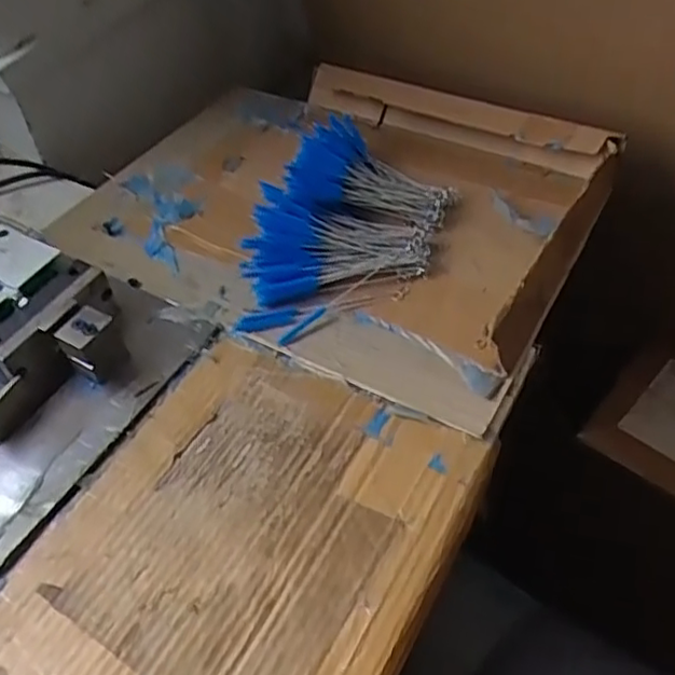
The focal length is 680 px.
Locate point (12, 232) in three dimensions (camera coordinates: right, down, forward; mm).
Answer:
(-247, -80, 520)

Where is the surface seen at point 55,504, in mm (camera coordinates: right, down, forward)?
(-170, 101, 413)

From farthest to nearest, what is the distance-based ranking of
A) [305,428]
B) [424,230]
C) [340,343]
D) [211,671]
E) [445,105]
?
[445,105], [424,230], [340,343], [305,428], [211,671]

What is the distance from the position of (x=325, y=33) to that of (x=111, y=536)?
2.064ft

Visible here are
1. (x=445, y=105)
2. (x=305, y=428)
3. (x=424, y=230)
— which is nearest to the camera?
(x=305, y=428)

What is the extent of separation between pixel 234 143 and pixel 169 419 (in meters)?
0.324

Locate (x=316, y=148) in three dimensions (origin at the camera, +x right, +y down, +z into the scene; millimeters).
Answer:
(-17, -155, 560)

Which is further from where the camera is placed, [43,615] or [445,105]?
[445,105]

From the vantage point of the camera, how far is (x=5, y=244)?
513mm

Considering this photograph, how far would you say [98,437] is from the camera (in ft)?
1.451

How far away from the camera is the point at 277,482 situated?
0.424 m

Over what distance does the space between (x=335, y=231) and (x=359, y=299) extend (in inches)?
2.55

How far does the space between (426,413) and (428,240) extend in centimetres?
16.5

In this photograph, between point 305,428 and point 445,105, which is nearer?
point 305,428

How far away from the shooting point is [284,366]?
0.480 meters

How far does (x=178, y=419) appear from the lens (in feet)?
1.491

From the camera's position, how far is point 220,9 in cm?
92.7

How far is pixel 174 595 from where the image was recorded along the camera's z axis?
1.238 feet

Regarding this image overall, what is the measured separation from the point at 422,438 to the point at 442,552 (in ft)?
0.242

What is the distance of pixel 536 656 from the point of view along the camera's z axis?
42.4cm

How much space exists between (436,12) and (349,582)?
551 mm

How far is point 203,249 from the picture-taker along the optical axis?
0.565 meters

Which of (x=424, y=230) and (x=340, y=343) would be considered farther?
(x=424, y=230)
